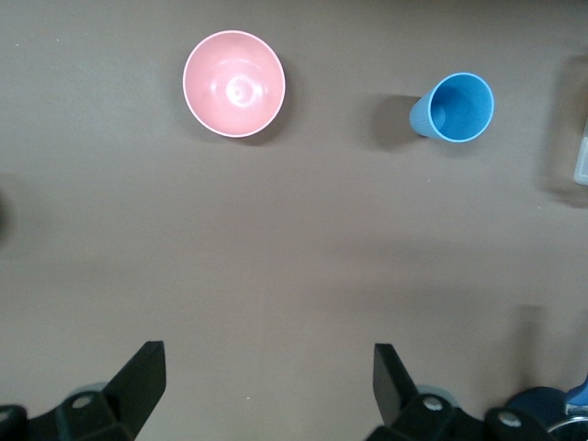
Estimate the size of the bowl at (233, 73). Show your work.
True span ≈ 13.5 cm
Edge pixels: (196, 46), (271, 120)
Span in the image = √((271 − 196)² + (120 − 46)²) = 105 px
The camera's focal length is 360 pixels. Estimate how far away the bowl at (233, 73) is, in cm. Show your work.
Distance from the camera = focal length × true span / span in the image = 360 × 13.5 / 105 = 46.3 cm
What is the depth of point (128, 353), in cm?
59.5
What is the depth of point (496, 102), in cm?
53.6
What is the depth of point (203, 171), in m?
0.543
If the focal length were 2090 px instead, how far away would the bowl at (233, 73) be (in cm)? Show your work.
Distance from the camera = focal length × true span / span in the image = 2090 × 13.5 / 105 = 268.7 cm
